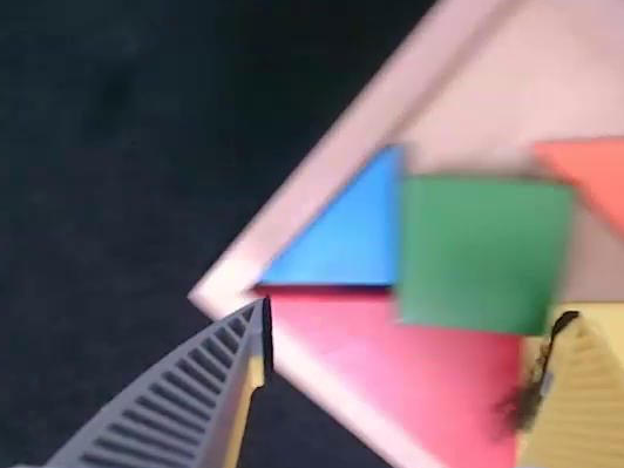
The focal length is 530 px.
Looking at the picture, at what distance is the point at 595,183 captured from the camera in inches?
4.82

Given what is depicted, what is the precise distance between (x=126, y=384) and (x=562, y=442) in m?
0.118

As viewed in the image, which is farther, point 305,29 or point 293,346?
point 293,346

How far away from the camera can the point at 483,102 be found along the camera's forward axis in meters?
0.120

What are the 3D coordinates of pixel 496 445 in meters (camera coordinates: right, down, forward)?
(0.050, 0.058, 0.148)

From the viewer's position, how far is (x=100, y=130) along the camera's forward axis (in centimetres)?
13.3

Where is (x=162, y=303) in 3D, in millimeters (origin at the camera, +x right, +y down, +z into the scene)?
(-41, 19, 146)

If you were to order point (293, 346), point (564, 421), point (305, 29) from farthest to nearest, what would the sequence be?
point (293, 346), point (305, 29), point (564, 421)

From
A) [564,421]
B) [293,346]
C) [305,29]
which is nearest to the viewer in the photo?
[564,421]

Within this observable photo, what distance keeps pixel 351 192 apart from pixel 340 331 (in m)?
0.038

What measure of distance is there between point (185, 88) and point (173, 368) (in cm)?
6.7

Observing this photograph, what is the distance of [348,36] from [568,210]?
0.062 meters

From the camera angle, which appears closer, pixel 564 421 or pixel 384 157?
pixel 564 421

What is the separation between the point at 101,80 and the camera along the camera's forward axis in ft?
0.424

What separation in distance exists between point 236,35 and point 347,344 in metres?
0.082

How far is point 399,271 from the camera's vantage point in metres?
0.130

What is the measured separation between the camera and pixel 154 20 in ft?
0.405

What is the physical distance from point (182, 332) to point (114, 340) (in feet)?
0.068

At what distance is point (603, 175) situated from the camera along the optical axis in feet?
0.399

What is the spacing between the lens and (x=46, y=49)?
0.128 meters

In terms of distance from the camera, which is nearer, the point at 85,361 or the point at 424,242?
the point at 424,242

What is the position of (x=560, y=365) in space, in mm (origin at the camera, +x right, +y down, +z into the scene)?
(49, 26, 107)

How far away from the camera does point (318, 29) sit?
0.122m
